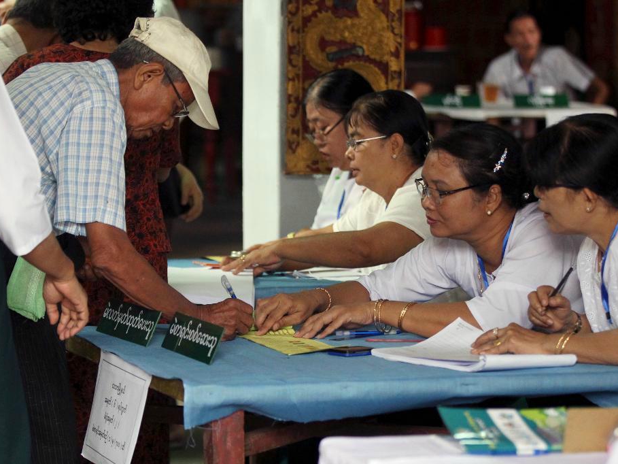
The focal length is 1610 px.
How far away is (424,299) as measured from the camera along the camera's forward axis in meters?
5.14

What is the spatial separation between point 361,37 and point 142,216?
121 inches

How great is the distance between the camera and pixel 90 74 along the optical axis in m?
3.99

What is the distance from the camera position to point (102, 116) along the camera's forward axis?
12.6 feet

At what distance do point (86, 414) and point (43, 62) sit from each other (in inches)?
49.2

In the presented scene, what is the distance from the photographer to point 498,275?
14.9 ft

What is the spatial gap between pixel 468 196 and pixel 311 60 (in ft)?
11.3

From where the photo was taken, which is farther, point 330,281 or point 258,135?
point 258,135

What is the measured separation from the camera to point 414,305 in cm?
459

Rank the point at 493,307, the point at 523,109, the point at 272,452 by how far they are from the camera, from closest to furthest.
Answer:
the point at 493,307
the point at 272,452
the point at 523,109

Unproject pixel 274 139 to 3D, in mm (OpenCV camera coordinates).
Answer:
(-177, -470, 8206)

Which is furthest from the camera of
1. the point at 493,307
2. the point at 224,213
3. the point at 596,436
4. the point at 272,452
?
the point at 224,213

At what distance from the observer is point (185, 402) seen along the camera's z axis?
327 centimetres

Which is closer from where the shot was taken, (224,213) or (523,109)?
(523,109)

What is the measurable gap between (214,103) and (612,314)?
15.3 m

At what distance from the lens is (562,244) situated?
4.54m

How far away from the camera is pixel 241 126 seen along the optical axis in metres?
21.6

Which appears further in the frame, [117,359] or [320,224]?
[320,224]

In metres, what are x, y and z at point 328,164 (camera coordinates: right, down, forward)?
(0.10, -0.33, 7.86)

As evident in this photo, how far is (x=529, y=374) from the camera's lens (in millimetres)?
3615

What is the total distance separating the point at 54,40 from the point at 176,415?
2.18m

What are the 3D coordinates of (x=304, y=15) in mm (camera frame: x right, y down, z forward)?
(-20, -1071, 7951)

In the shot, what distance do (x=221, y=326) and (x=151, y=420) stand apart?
4.06 ft
